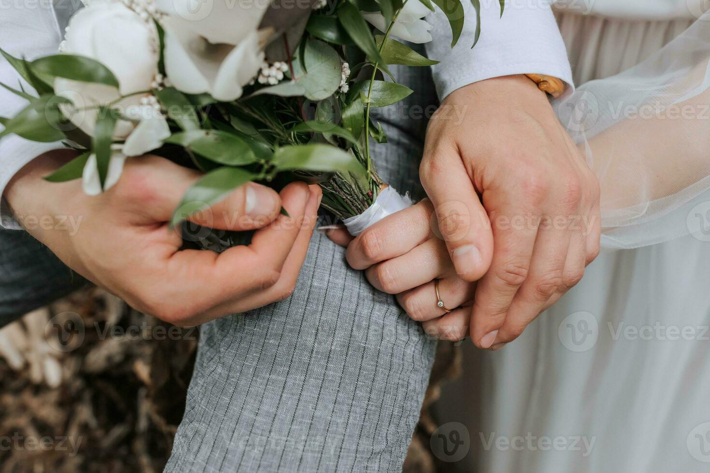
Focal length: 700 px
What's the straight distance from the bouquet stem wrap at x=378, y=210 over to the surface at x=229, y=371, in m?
about 0.111 m
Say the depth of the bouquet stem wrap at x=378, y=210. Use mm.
about 360 mm
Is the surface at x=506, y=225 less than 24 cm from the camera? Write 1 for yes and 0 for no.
0
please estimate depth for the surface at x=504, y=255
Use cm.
about 33.9 cm
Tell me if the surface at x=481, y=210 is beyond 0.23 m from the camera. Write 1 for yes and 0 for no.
1
